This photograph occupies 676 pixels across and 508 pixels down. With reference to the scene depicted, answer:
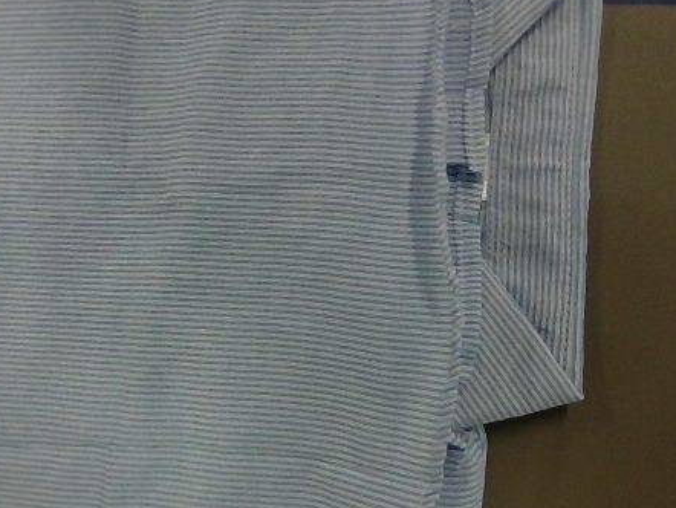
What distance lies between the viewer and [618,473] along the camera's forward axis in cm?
25.7

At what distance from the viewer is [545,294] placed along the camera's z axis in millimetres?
260

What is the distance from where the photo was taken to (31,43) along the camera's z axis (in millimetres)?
284

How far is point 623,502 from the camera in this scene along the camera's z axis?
0.841 ft

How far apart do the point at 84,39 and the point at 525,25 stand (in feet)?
0.556

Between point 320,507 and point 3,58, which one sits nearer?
point 320,507

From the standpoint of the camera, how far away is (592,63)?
0.887 feet

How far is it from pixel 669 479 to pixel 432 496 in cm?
8.9

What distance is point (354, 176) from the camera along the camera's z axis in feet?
0.879

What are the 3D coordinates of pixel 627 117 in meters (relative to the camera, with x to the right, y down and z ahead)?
(0.107, -0.050, 0.270)

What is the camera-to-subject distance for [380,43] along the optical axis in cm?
27.5

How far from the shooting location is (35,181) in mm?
278

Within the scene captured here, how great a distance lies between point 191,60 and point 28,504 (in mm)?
183

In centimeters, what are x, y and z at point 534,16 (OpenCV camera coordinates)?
(7.2, -8.7, 26.8)

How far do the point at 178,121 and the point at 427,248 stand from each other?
0.106 m

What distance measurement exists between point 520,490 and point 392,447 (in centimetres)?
5.4

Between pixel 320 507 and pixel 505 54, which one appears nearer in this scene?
pixel 320 507

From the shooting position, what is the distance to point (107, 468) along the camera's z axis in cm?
26.3

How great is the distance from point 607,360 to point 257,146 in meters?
0.151

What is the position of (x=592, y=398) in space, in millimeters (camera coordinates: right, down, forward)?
(93, 53, 260)
